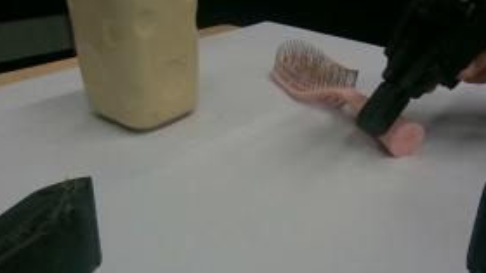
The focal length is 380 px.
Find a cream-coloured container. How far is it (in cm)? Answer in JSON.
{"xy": [132, 11], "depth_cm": 26.6}
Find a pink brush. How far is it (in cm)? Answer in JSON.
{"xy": [318, 80], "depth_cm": 41.7}
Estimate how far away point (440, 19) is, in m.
0.276
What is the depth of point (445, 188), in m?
0.283
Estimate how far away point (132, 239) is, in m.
0.220
